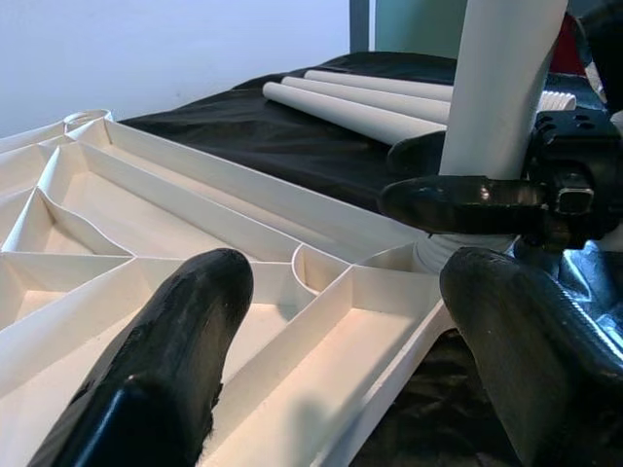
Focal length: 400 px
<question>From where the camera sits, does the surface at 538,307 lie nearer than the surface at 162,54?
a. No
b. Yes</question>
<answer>b</answer>
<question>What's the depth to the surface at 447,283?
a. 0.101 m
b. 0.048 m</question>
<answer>a</answer>
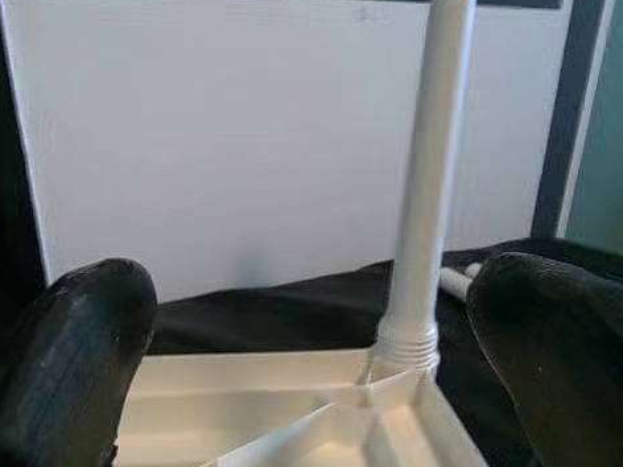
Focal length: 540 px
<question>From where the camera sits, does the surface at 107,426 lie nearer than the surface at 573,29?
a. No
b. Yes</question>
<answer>b</answer>
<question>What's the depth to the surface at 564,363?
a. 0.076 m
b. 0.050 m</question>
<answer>a</answer>
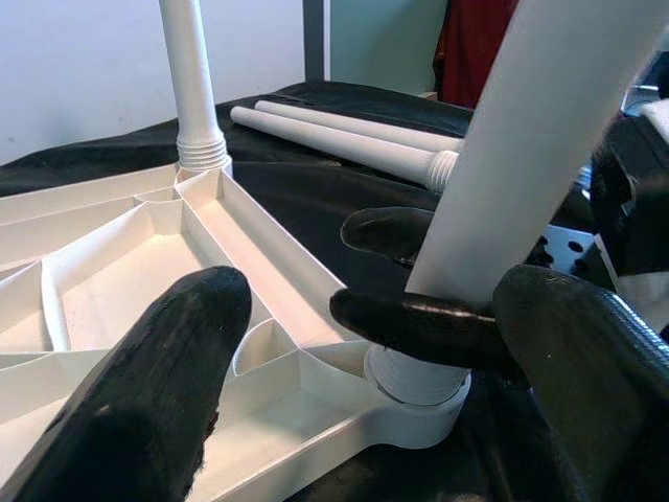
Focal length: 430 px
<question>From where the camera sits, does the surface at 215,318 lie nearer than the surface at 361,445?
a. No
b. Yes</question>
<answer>b</answer>
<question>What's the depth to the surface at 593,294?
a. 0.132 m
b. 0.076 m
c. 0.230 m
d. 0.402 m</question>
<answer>b</answer>
